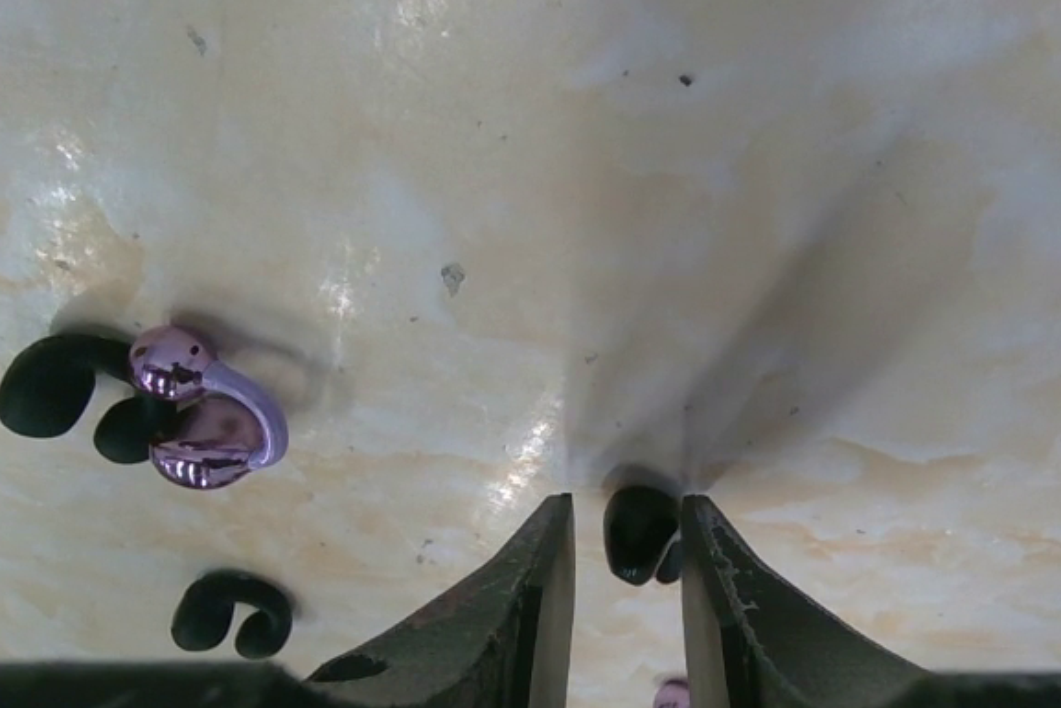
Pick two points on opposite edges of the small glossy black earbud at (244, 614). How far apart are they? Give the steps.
Real size ~ 2.5 cm
Edge pixels: (179, 606), (290, 621)
Apparent size = sqrt((290 - 179)**2 + (621 - 606)**2) = 112 px
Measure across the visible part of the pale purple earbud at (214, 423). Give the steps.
Real size ~ 2.7 cm
Edge pixels: (192, 334), (229, 482)
Apparent size = sqrt((229 - 192)**2 + (482 - 334)**2) = 153 px
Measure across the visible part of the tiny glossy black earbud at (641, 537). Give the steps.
Real size ~ 1.9 cm
Edge pixels: (638, 485), (645, 583)
Apparent size = sqrt((645 - 638)**2 + (583 - 485)**2) = 98 px
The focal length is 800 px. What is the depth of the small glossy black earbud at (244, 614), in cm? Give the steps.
Distance = focal length * real size / apparent size = 800 * 2.5 / 112 = 17.9 cm
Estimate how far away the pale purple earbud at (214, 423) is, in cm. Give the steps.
Distance = focal length * real size / apparent size = 800 * 2.7 / 153 = 14.1 cm
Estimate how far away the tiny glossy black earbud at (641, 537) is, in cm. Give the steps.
Distance = focal length * real size / apparent size = 800 * 1.9 / 98 = 15.5 cm
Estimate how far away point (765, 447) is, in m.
0.14
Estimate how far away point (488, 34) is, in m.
0.10
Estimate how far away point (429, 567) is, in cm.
18.3
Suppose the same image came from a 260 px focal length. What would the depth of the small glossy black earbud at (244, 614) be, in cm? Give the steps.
Distance = focal length * real size / apparent size = 260 * 2.5 / 112 = 5.8 cm
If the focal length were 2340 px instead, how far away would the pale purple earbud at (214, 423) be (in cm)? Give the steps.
Distance = focal length * real size / apparent size = 2340 * 2.7 / 153 = 41.3 cm
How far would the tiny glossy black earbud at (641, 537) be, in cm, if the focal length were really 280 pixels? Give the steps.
Distance = focal length * real size / apparent size = 280 * 1.9 / 98 = 5.4 cm
